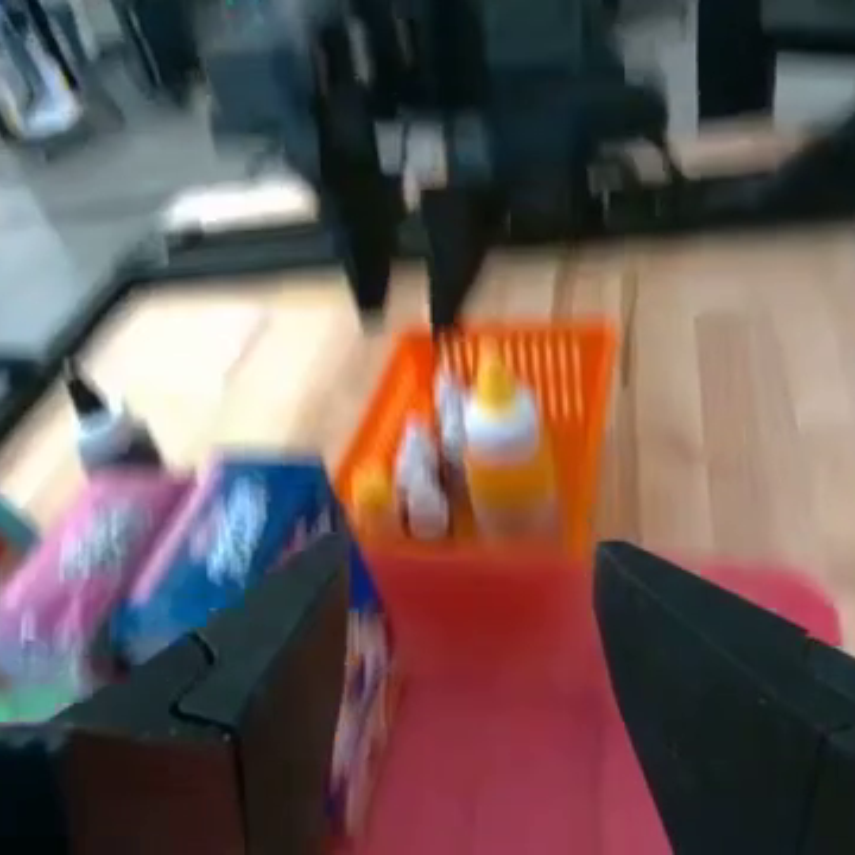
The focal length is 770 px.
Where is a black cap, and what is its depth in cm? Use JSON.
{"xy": [89, 402], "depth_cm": 34.3}
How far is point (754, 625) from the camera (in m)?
0.08
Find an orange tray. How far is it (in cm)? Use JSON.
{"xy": [556, 355], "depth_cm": 39.5}
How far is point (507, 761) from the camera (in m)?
0.29
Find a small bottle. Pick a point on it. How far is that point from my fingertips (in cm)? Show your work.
Where the fingertips would meet: pixel (474, 569), depth ≈ 11.0 cm
Small bottle: pixel (509, 466), depth ≈ 28.8 cm
Ahead = object depth - fingertip depth = 28.8 - 11.0 = 17.8 cm
Right of the fingertips ≈ 3.0 cm
Down from the fingertips ≈ -0.7 cm
Total distance = sqrt(ahead^2 + right^2 + down^2) = sqrt(17.8^2 + 3.0^2 + (-0.7)^2) = 18.1 cm
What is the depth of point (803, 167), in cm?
48.5
